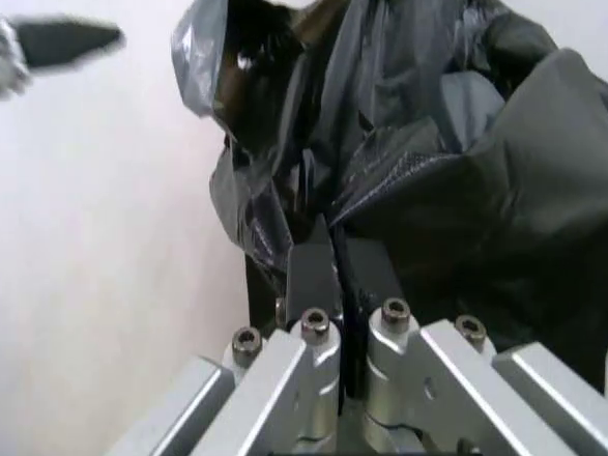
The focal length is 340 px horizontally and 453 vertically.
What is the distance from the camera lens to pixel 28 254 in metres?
0.49

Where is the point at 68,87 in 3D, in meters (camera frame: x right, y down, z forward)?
(-0.311, -0.139, 0.431)

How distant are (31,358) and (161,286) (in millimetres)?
283

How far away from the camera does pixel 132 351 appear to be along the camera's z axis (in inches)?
18.48

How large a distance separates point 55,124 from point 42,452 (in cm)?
42.0

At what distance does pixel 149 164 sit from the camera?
41.7 centimetres

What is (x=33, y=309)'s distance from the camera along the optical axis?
20.01 inches

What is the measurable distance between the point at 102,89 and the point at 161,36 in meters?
0.10

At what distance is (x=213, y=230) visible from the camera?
16.06 inches

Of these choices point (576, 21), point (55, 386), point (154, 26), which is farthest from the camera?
point (55, 386)

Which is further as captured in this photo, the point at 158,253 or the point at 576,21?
the point at 158,253

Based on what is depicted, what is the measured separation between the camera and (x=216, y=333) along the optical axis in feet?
1.40

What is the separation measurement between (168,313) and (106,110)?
8.38 inches

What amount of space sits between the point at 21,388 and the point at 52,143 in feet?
1.07

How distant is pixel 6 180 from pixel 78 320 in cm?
18.9

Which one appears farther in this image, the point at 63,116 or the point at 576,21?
the point at 63,116

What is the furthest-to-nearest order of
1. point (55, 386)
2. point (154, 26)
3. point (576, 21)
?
point (55, 386), point (154, 26), point (576, 21)

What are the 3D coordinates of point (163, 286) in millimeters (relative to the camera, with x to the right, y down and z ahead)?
(-187, 58, 439)

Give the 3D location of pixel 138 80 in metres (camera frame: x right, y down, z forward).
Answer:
(-0.203, -0.136, 0.404)

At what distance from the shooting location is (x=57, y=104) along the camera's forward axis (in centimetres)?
44.0

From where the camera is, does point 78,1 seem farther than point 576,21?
Yes

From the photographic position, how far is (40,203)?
47.3 cm

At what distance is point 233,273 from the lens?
0.41 metres
